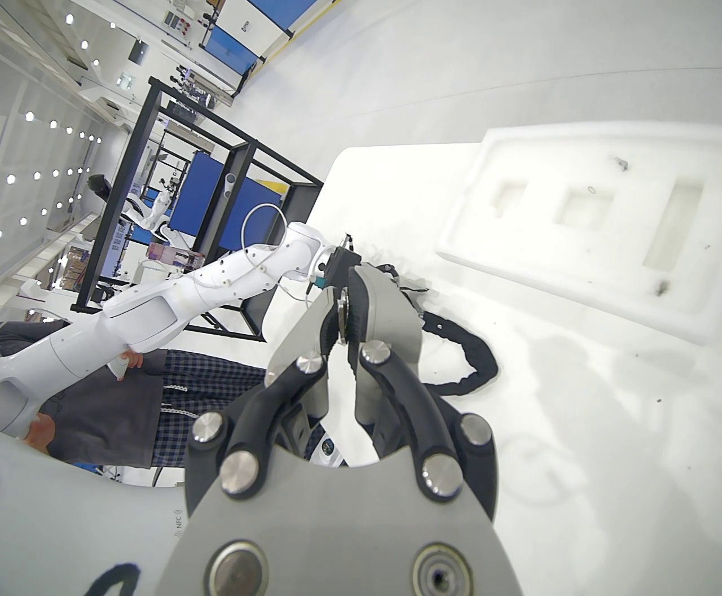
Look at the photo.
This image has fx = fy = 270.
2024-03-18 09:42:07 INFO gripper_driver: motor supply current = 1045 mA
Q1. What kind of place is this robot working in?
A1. It looks like a bright, indoor robotics lab or workshop with a white table.

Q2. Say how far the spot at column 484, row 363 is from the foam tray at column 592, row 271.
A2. around 15.9 centimetres

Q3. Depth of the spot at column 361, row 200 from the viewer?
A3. around 65.8 centimetres

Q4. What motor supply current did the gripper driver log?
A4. The gripper driver logged a motor supply current of 1045 mA.

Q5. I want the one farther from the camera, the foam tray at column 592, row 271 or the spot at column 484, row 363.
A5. the spot at column 484, row 363

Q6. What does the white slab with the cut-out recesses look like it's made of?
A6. White foam, by the look of it

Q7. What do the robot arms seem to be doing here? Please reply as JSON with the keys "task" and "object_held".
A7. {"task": "two robot arms appear to be working together on a small part over a table", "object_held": "what looks like a small metallic item between the gripper's fingers"}

